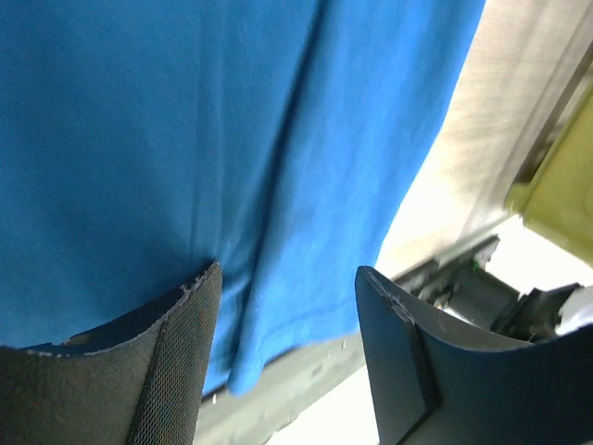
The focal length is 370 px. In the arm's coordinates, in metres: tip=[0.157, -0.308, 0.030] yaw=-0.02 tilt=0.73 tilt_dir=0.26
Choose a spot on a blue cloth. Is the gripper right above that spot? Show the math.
Blue cloth: at (180, 134)
Going straight down, the gripper lands at: (272, 254)
Offset right in the picture ≈ -0.028 m
Offset up in the picture ≈ 0.062 m
Picture right, in the arm's axes = (cos(yaw), sin(yaw)) = (cos(-0.02), sin(-0.02)) = (1.000, -0.020)
Picture up, in the arm's axes = (-sin(yaw), cos(yaw)) = (0.020, 1.000)
Move = offset right * picture right + offset up * picture up = -0.028 * (1.000, -0.020) + 0.062 * (0.020, 1.000) = (-0.027, 0.063) m
New position = tip + move = (0.157, -0.308) + (-0.027, 0.063) = (0.130, -0.245) m
Distance to move = sqrt((-0.027)^2 + 0.063^2) = 0.069 m
Lined up (within 0.02 m)? 0.069 >= 0.02, so no
